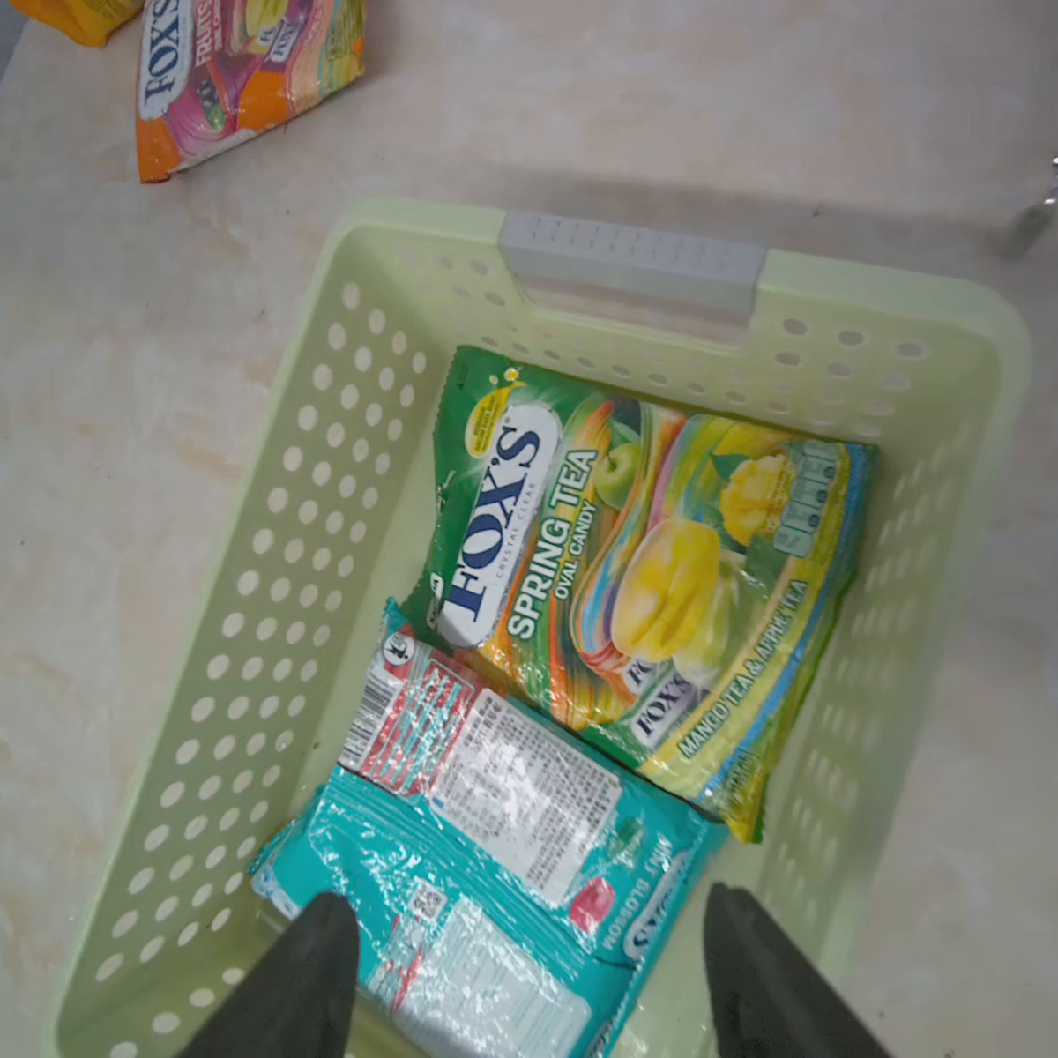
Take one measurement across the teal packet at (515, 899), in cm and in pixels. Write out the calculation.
True size ≈ 13.0 cm
Edge pixels: (332, 775), (641, 984)
Size in pixels = sqrt((641 - 332)^2 + (984 - 775)^2) = 373 px
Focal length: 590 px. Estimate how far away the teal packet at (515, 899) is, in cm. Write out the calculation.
Depth = focal length * true size / size in pixels = 590 * 13.0 / 373 = 20.6 cm
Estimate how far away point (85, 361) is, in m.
0.370
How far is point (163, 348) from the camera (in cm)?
35.0
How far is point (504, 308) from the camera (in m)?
0.219
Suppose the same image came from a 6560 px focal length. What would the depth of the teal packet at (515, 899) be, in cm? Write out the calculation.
Depth = focal length * true size / size in pixels = 6560 * 13.0 / 373 = 228.6 cm
